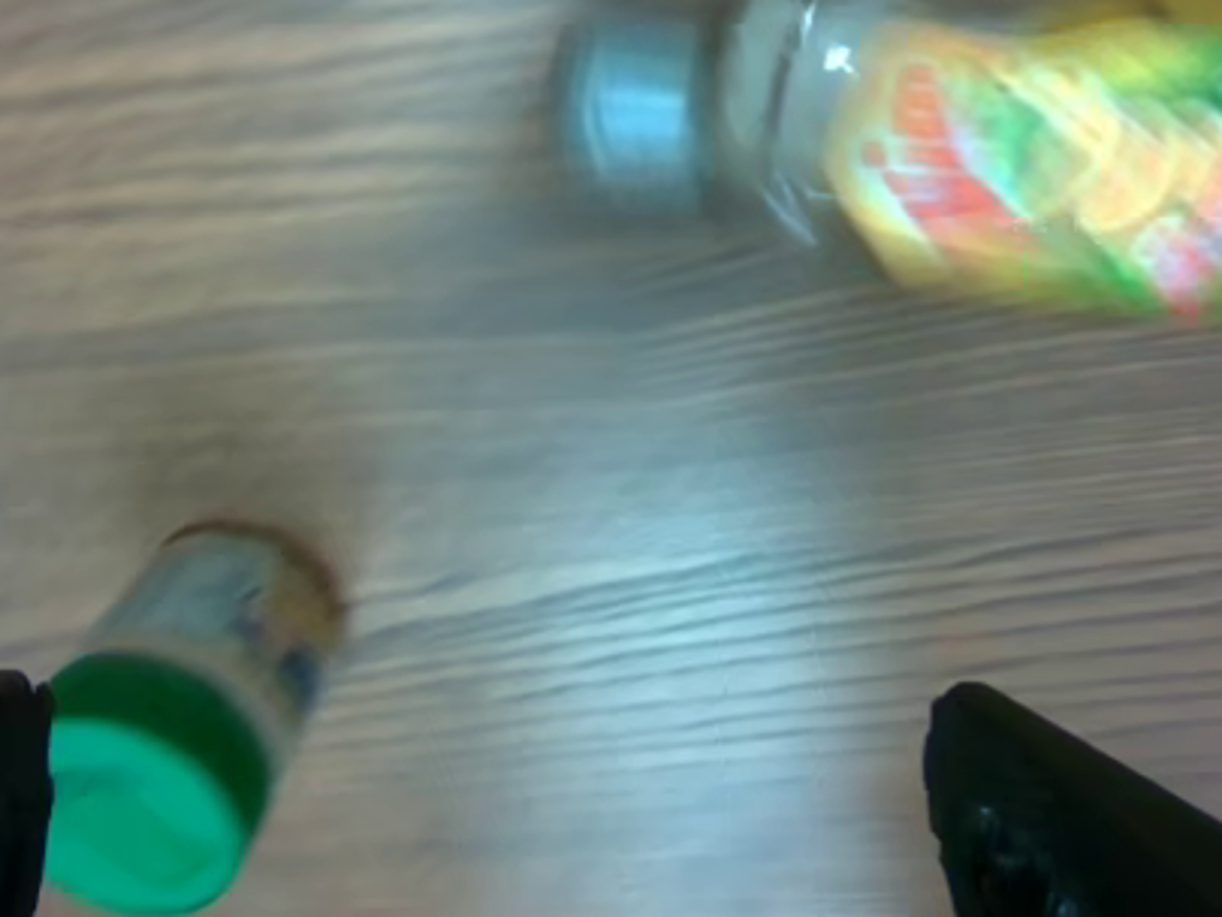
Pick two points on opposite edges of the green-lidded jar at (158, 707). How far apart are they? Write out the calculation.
Physical span: about 5.8 cm
Opposite edges: (69, 668), (284, 763)
Apparent span = sqrt((284 - 69)^2 + (763 - 668)^2) = 235 px
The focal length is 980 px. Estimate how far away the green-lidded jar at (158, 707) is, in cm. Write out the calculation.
Depth = focal length * physical span / apparent span = 980 * 5.8 / 235 = 24.2 cm
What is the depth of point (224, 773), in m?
0.229
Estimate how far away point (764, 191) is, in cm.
23.3
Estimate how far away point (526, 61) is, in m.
0.229
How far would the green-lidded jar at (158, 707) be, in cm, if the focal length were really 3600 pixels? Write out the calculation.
Depth = focal length * physical span / apparent span = 3600 * 5.8 / 235 = 88.9 cm
